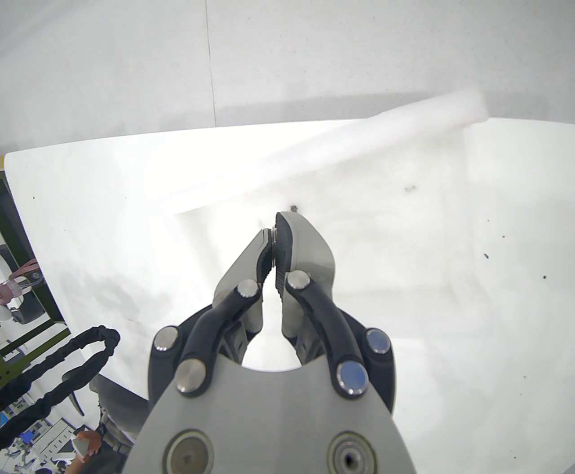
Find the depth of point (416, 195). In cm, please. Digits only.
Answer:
16
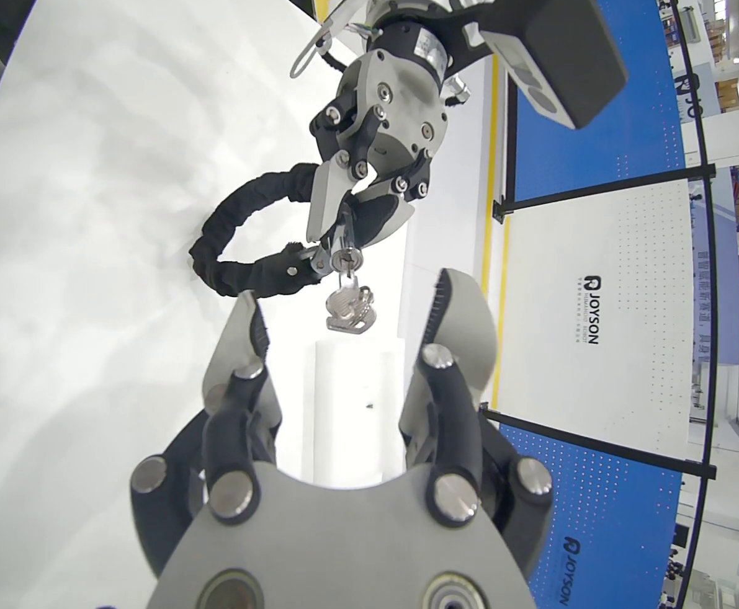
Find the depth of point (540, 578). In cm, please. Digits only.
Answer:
178
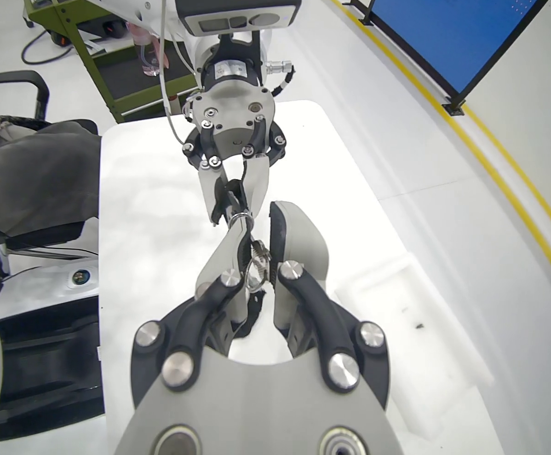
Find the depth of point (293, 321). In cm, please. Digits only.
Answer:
9
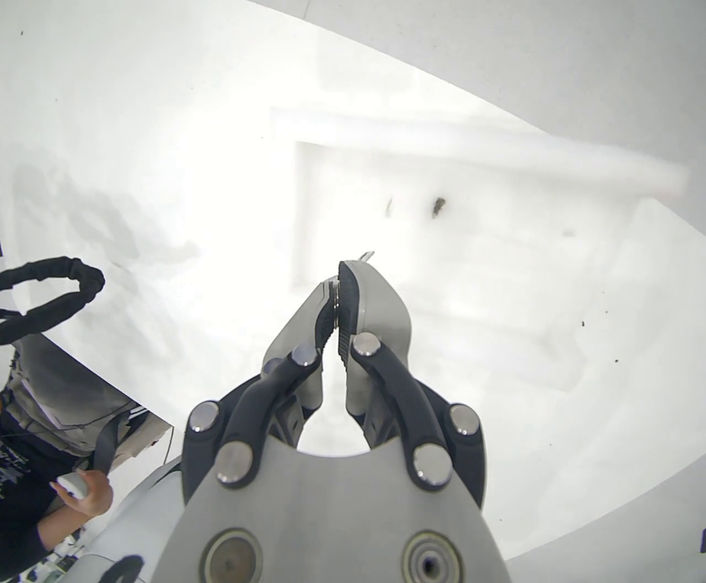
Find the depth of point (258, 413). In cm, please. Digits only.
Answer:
7
